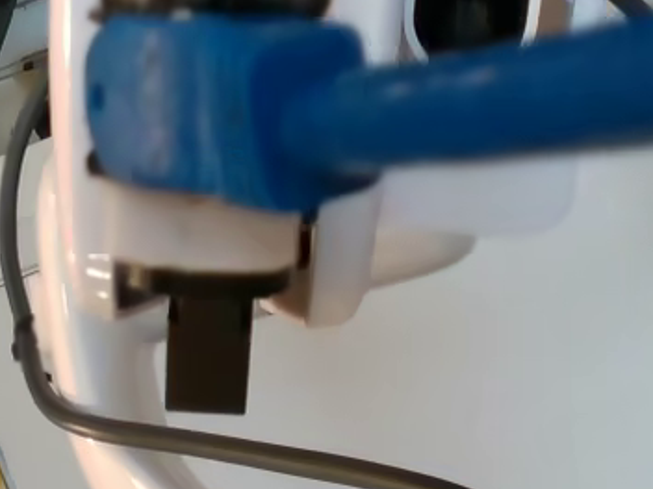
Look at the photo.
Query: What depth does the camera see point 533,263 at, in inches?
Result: 62.2
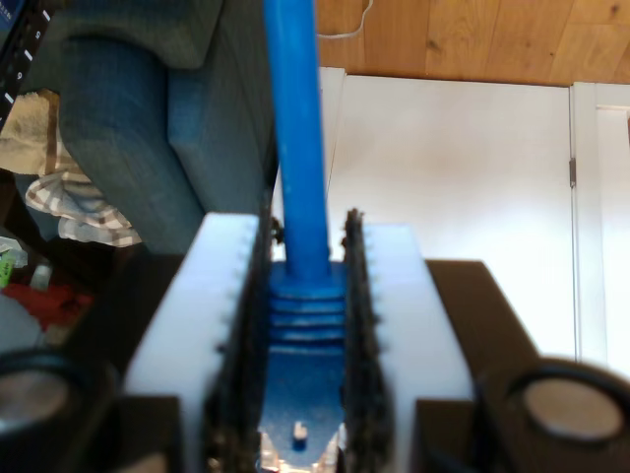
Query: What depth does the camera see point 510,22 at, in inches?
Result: 68.0
